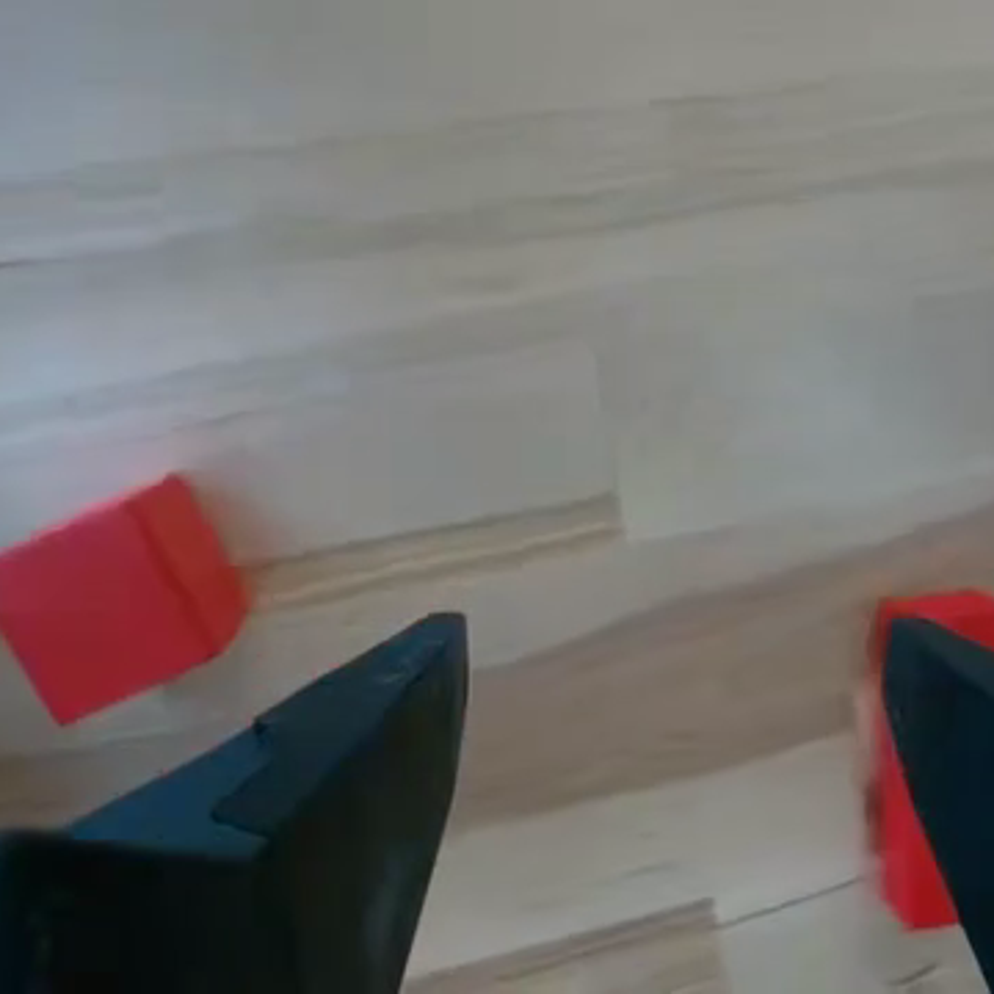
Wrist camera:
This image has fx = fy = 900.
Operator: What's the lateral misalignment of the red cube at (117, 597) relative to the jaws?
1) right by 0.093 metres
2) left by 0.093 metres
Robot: 2
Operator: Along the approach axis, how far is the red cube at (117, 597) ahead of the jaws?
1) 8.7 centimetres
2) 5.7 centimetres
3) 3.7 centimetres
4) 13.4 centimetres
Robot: 3
